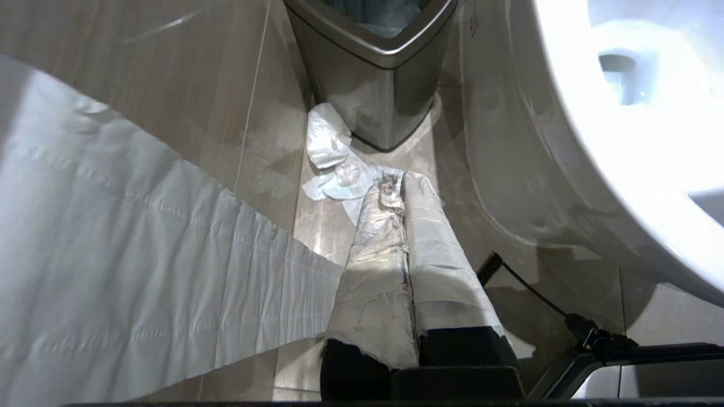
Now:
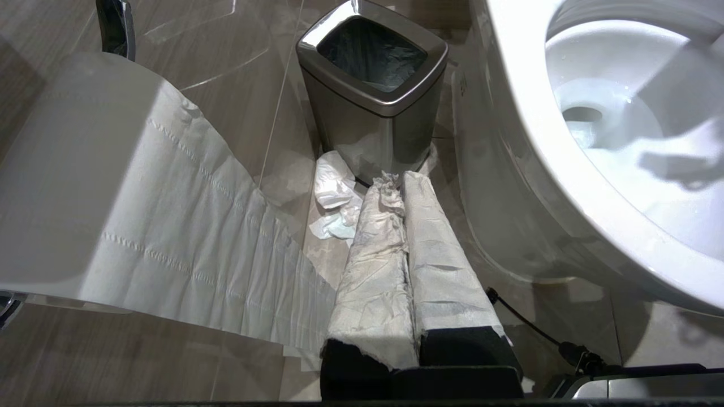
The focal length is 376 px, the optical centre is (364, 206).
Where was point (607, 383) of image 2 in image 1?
[620, 367]
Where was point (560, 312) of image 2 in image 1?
[565, 277]
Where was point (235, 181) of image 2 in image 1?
[190, 191]
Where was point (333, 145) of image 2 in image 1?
[326, 95]
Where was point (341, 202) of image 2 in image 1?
[336, 160]
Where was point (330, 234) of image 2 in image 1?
[325, 195]
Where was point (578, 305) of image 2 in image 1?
[584, 269]
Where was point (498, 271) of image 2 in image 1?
[503, 234]
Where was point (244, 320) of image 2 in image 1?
[219, 350]
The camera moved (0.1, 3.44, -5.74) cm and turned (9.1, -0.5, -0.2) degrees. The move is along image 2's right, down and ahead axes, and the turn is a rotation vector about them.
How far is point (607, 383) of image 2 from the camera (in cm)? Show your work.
Same point in image 1: (620, 367)
Lens distortion: small
Corrected for the turn = (620, 367) rotated by (-9.1, 0.5, 0.2) degrees = (647, 446)
Parallax in y = 446 - 383 = 63 px
Pixels from centre = 446 - 206 = 240 px
Depth = (focal length · move down - pixels from centre · move ahead) / parallax = (376 · 3.44 - 240 · (-5.74)) / 63 = (1293.44 - (-1377.6)) / 63 = 2671.04 / 63 = 42.4 cm
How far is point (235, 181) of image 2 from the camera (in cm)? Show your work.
Same point in image 1: (190, 191)
Lens distortion: small
Corrected for the turn = (190, 191) rotated by (-9.1, 0.5, 0.2) degrees = (193, 250)
Parallax in y = 250 - 181 = 69 px
Pixels from centre = 250 - 206 = 44 px
Depth = (focal length · move down - pixels from centre · move ahead) / parallax = (376 · 3.44 - 44 · (-5.74)) / 69 = (1293.44 - (-252.56)) / 69 = 1546 / 69 = 22.4 cm
